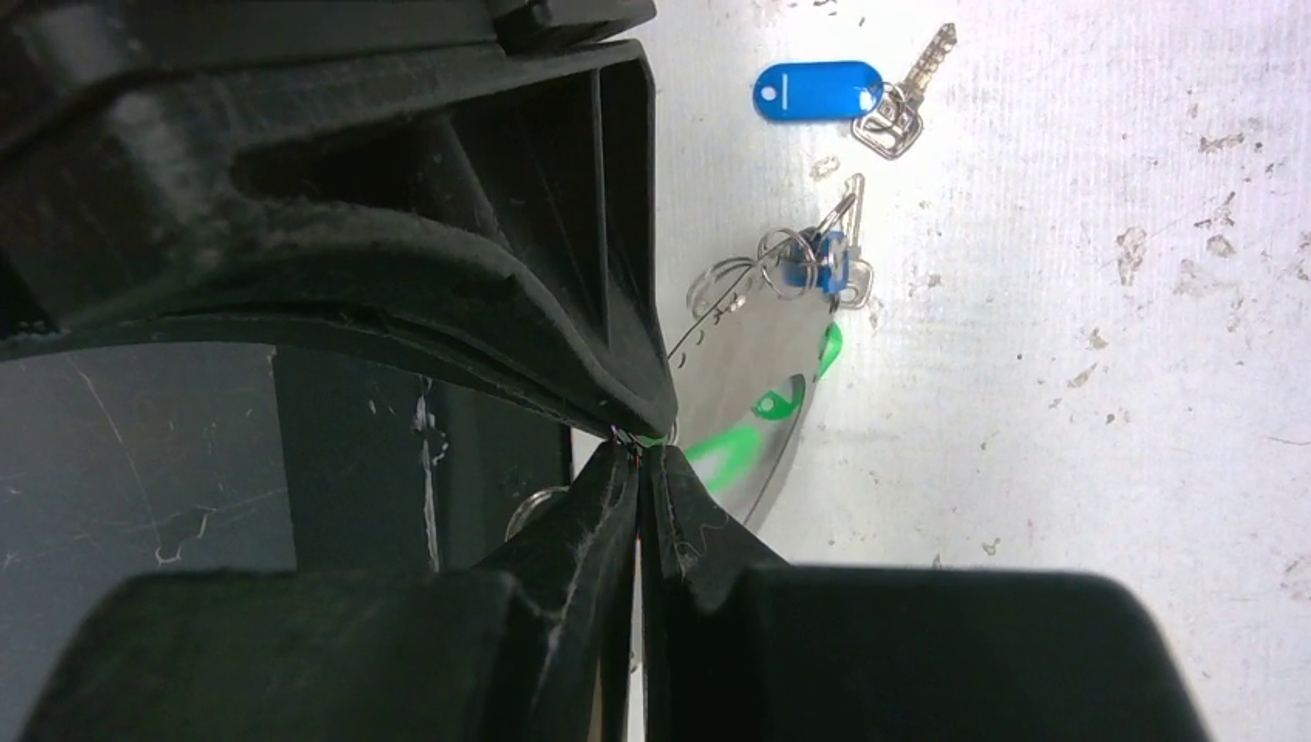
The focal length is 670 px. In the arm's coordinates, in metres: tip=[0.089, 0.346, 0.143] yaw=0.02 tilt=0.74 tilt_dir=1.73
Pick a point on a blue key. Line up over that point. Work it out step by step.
Blue key: pixel (807, 91)
Going straight down, the gripper lands at: (682, 366)
Offset right in the image ≈ 0.048 m
Offset up in the image ≈ 0.109 m
Image right, in the arm's axes = (cos(yaw), sin(yaw)) = (cos(0.02), sin(0.02)) = (1.000, 0.020)
Image up, in the arm's axes = (-sin(yaw), cos(yaw)) = (-0.020, 1.000)
Move = offset right · image right + offset up · image up = 0.048 · (1.000, 0.020) + 0.109 · (-0.020, 1.000) = (0.046, 0.110) m
Goal = tip + move = (0.089, 0.346) + (0.046, 0.110) = (0.135, 0.456) m
Length of the move = √(0.046² + 0.110²) = 0.119 m
Lined up before moving (within 0.02 m)? 0.119 ≥ 0.02, so no
